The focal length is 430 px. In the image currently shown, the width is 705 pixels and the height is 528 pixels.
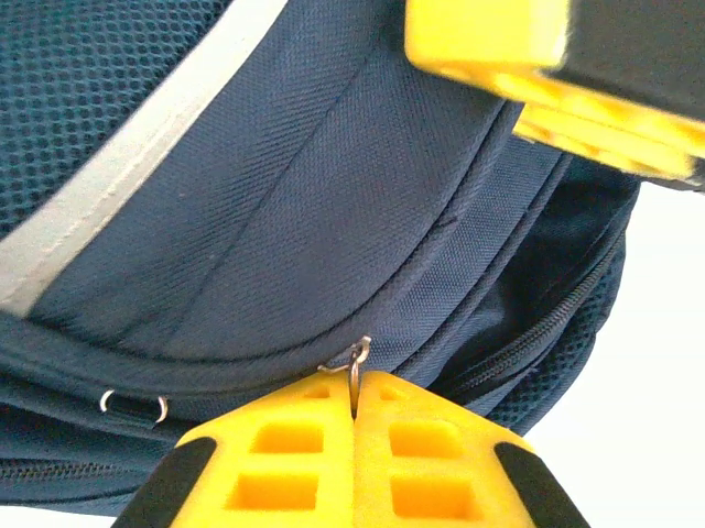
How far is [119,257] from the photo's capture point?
0.235 ft

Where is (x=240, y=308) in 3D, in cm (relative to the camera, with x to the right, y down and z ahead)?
(-2.0, 0.8, 8.0)

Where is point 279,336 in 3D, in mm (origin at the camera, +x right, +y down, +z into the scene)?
(-14, 14, 82)

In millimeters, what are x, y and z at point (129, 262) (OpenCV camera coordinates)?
(-38, 0, 73)

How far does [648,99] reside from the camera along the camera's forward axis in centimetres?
5.4

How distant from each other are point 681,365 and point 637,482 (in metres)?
0.078

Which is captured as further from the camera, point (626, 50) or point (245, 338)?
point (245, 338)

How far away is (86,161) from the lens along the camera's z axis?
0.224ft

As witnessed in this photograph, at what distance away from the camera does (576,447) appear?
244 millimetres

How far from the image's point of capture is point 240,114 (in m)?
0.076

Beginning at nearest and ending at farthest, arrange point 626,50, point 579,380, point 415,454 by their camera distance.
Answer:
point 626,50
point 415,454
point 579,380

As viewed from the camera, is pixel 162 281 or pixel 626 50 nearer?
pixel 626 50

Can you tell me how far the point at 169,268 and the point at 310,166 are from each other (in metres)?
0.032

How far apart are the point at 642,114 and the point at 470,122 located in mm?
31

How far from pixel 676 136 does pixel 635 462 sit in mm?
268

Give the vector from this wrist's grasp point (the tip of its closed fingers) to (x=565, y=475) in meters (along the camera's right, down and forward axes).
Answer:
(0.122, 0.092, 0.147)

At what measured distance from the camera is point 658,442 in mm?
265

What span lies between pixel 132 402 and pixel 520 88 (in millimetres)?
88

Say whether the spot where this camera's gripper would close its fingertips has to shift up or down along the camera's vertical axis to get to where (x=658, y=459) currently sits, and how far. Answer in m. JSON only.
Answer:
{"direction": "down", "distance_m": 0.093}

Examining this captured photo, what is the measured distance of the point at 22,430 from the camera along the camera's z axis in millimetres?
75

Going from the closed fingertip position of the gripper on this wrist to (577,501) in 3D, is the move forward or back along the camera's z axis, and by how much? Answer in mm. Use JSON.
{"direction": "forward", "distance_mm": 150}

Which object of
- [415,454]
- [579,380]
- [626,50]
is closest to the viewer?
[626,50]

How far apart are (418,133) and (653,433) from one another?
0.282 meters

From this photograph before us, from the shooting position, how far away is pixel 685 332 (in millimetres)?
273

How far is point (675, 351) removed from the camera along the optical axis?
0.885 feet

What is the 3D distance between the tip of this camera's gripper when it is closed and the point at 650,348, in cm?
25.1
